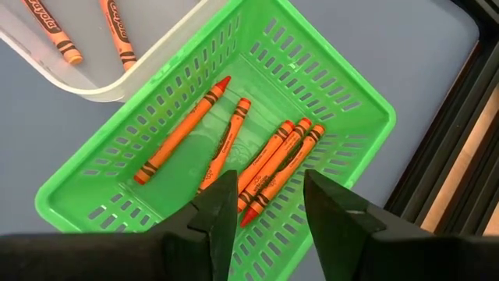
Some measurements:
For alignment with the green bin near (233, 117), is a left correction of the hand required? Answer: Yes.
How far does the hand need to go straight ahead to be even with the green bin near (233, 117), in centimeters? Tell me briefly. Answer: Estimated 7.5 centimeters.
